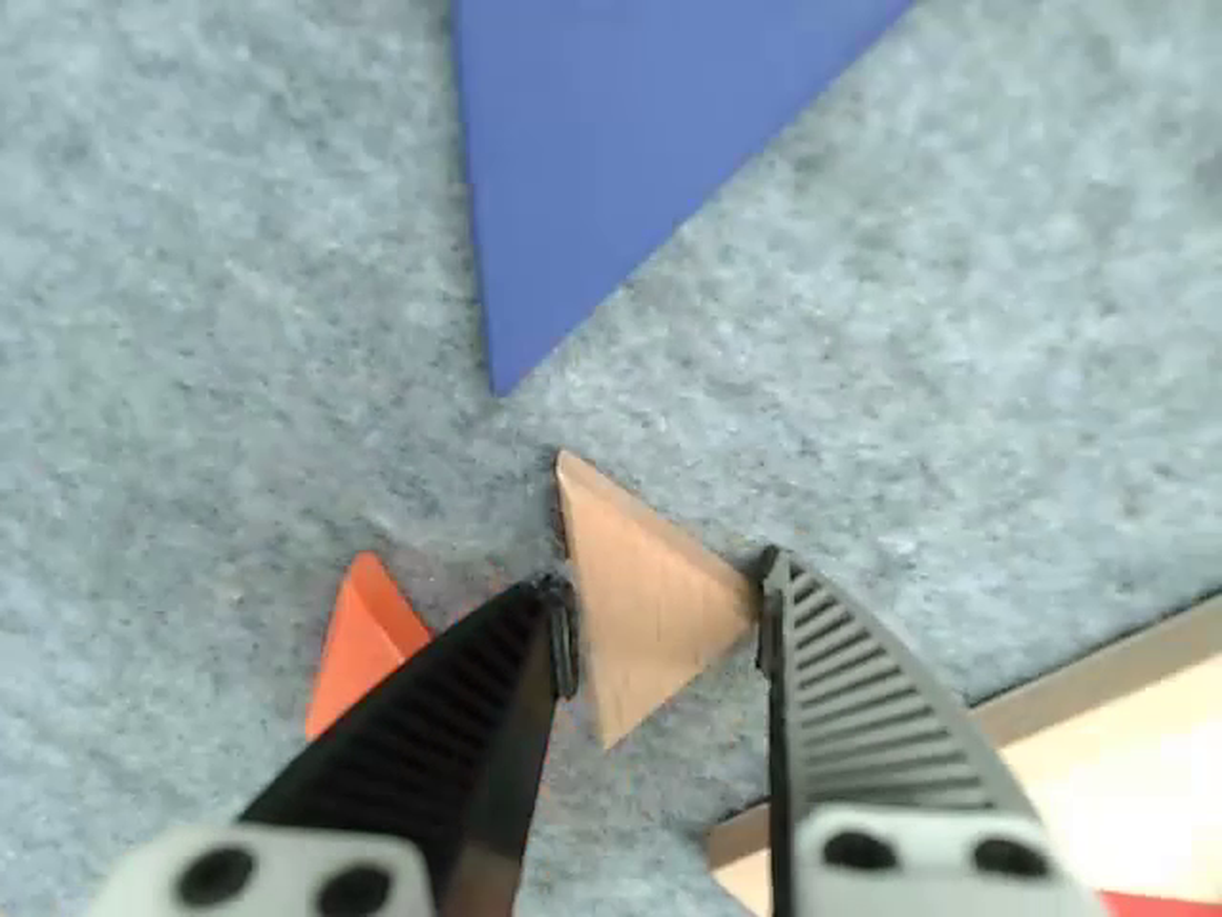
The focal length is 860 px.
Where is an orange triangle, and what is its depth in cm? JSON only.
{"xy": [375, 631], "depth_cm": 11.8}
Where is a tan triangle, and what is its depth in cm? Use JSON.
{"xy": [669, 606], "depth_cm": 11.0}
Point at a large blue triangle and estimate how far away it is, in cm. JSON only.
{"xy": [608, 109], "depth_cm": 7.8}
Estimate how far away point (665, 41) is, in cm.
7.4
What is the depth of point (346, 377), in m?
0.105
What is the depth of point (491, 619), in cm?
10.9
